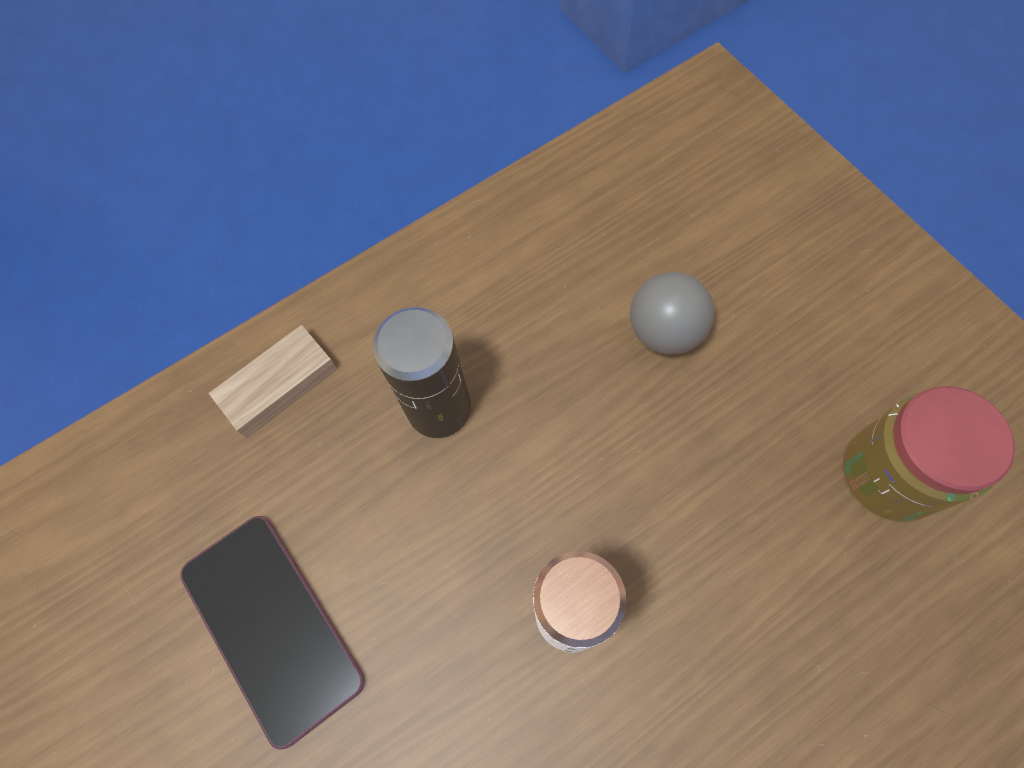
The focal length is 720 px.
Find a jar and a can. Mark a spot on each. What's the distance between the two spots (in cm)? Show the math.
Jar: pixel (929, 454), depth ≈ 46.3 cm
Can: pixel (423, 370), depth ≈ 46.1 cm
Offset in the image plane ≈ 33.1 cm
Depth offset = 46.3 − 46.1 = 0.2 cm
Distance = √(offset in the image plane² + depth offset²) = √(33.1² + 0.2²) = 33.1 cm
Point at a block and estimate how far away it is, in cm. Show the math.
Position in the image: (273, 382)
Opposite edges: (226, 416), (319, 346)
Apparent size = √((319 − 226)² + (416 − 346)²) = 116 px
Physical size ≈ 9.2 cm
Distance = focal length × physical size ÷ apparent size = 720 × 9.2 ÷ 116 = 57.1 cm
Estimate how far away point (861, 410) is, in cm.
57.8
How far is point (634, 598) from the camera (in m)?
0.53
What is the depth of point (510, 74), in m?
1.50
